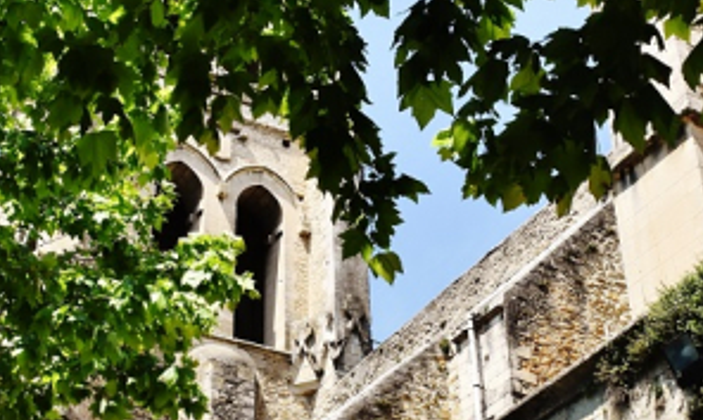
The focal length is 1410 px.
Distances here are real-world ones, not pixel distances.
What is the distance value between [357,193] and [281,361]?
22.0 metres

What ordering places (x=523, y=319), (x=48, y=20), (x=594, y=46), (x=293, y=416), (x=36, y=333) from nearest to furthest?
(x=594, y=46) < (x=48, y=20) < (x=36, y=333) < (x=523, y=319) < (x=293, y=416)

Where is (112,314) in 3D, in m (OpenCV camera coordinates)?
(-1.32, 0.58, 7.76)

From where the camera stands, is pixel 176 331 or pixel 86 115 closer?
pixel 86 115

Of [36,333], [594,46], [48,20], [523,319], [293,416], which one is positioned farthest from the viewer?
[293,416]

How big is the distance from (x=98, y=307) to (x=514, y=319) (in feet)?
25.7

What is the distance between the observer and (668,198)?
12371 mm

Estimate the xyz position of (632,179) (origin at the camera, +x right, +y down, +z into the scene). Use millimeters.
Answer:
(2551, -281, 12994)

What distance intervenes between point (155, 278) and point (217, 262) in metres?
0.51

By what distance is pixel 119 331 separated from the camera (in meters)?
7.77

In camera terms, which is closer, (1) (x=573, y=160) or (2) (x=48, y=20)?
(1) (x=573, y=160)

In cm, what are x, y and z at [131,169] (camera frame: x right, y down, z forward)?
(-136, -25, 868)

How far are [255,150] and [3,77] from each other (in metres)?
25.1

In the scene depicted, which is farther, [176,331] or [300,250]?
[300,250]

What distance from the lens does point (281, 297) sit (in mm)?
28200

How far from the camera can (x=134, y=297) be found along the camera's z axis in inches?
310

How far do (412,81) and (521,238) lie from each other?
14.7 metres

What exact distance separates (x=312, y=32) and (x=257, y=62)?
27cm

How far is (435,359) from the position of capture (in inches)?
743

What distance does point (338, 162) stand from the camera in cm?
463

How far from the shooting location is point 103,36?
16.7ft

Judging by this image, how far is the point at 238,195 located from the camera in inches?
1164

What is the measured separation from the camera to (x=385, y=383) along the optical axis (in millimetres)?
18371
